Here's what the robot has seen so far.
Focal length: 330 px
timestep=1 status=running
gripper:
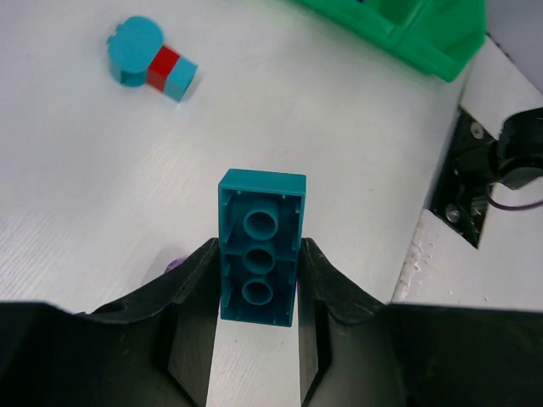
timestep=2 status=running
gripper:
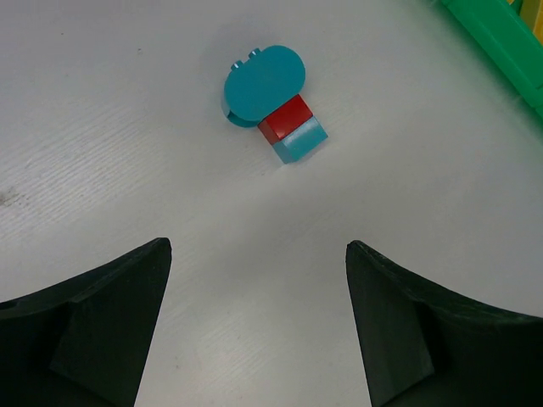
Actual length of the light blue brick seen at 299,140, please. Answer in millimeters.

40

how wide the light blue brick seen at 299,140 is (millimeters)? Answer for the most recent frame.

19

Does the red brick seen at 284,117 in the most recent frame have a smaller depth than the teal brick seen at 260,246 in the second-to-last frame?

No.

